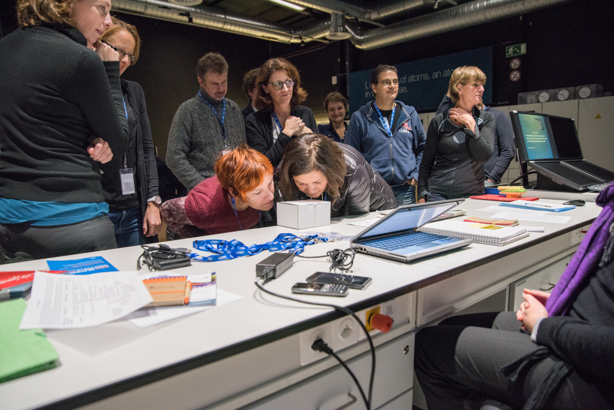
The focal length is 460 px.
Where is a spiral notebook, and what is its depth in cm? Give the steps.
Position in the image: (477, 232)
Edges: (421, 227), (526, 236)
Apparent span = sqrt((526 - 421)^2 + (236 - 227)^2) = 105 px
Real span: about 32.4 cm
Depth = focal length * real span / apparent span = 460 * 32.4 / 105 = 141.9 cm
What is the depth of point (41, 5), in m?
1.186
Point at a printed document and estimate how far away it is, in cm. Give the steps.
Position in the image: (83, 299)
Edges: (26, 308), (146, 291)
Apparent span = sqrt((146 - 26)^2 + (308 - 291)^2) = 121 px
Real span: about 24.7 cm
Depth = focal length * real span / apparent span = 460 * 24.7 / 121 = 93.9 cm
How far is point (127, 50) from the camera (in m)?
1.823
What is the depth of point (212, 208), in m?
1.662
